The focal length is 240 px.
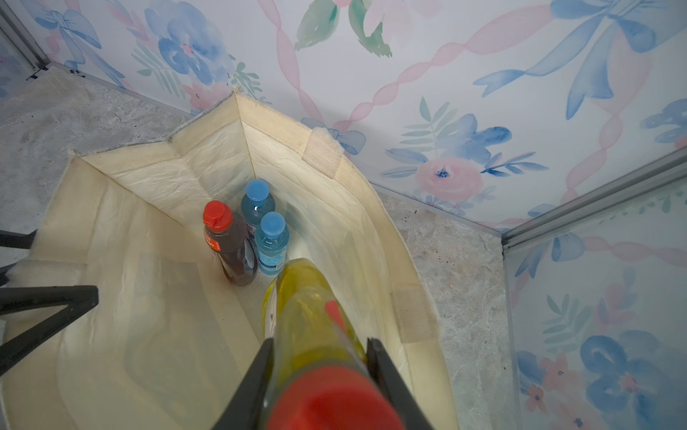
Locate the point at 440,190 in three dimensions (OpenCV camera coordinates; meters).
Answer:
(0.266, -0.054, 0.572)

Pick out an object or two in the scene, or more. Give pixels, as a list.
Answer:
- yellow dish soap bottle (308,298)

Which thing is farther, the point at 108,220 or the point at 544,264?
the point at 544,264

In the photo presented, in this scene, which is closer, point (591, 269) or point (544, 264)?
point (591, 269)

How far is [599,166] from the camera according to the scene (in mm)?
428

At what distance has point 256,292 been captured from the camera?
0.430m

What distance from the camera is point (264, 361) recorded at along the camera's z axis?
0.081 metres

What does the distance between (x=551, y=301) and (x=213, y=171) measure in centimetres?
66.5

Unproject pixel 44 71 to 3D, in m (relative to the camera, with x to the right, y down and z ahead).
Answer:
(-0.625, -0.296, 0.528)

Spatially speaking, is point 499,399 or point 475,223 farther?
point 475,223

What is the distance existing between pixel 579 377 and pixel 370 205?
50.6 cm

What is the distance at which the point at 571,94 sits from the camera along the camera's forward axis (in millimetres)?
353

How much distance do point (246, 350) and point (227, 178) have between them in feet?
0.832

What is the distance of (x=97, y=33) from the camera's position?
47.0 centimetres

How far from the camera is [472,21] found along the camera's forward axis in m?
0.318

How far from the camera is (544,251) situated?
0.542 meters

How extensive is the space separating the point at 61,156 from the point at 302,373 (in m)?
0.650

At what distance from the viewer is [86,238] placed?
194 millimetres
